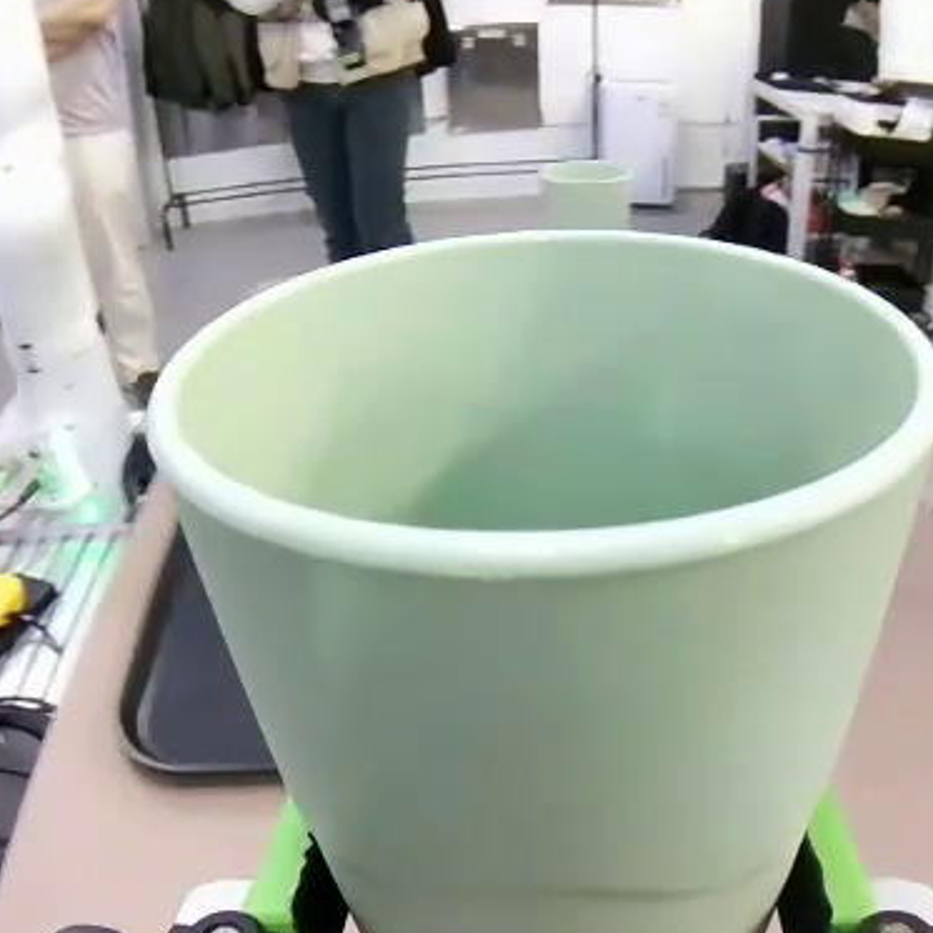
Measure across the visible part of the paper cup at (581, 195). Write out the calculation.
Actual size ≈ 7.8 cm
Edge pixels: (544, 195), (629, 195)
Size in the image = 629 − 544 = 85 px
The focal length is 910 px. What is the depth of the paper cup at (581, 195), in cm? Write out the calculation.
Distance from the camera = focal length × actual size ÷ size in the image = 910 × 7.8 ÷ 85 = 83.5 cm
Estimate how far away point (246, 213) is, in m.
4.117
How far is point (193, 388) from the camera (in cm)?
8.9
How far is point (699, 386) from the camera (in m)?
0.116
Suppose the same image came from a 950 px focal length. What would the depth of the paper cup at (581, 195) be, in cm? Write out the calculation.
Distance from the camera = focal length × actual size ÷ size in the image = 950 × 7.8 ÷ 85 = 87.2 cm
